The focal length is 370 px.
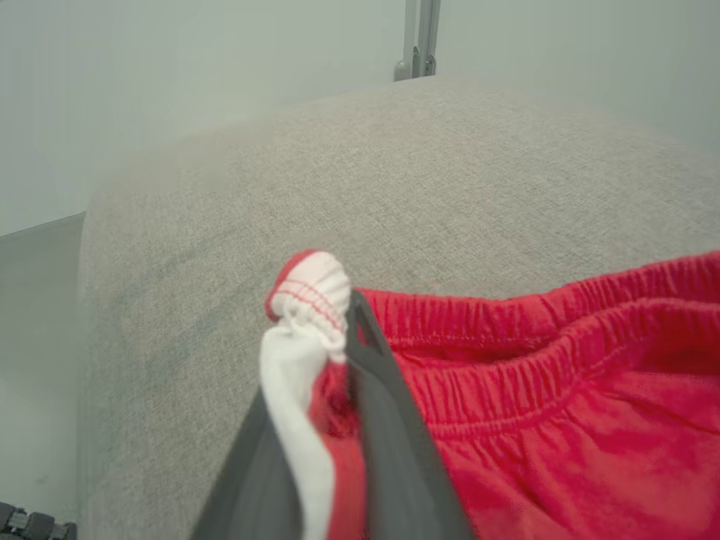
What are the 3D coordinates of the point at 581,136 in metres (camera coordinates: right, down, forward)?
(0.191, -0.115, 0.338)

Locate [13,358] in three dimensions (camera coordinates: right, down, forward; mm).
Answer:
(-584, 150, 554)

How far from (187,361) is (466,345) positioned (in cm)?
13.4

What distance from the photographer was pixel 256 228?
242 millimetres

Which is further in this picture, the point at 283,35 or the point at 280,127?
the point at 283,35

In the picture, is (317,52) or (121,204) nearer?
(121,204)

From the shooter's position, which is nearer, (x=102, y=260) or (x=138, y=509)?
(x=138, y=509)

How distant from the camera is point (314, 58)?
0.81m

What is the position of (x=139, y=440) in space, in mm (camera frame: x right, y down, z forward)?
(-97, 75, 152)

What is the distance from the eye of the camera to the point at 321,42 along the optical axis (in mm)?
794

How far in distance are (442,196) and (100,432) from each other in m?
0.24

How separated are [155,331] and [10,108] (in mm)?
694

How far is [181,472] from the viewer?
0.465ft

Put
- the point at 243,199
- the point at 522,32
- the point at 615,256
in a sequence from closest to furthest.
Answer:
1. the point at 615,256
2. the point at 243,199
3. the point at 522,32

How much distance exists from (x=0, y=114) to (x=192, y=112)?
336 mm

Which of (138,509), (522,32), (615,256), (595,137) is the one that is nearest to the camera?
(138,509)

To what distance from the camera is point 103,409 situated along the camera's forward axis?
16.5 cm

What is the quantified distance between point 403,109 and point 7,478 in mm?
675

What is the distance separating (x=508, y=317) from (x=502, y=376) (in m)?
0.03

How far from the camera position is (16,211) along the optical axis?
2.295 feet

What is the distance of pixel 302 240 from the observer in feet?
0.75

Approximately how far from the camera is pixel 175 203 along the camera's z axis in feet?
0.90

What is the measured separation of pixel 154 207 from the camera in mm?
273
